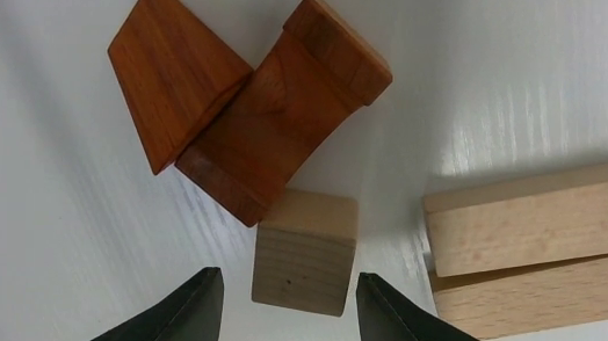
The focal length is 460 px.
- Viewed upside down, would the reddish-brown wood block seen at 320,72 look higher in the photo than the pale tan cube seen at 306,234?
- No.
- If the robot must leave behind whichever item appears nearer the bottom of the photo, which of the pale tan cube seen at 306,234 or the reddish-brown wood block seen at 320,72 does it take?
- The reddish-brown wood block.
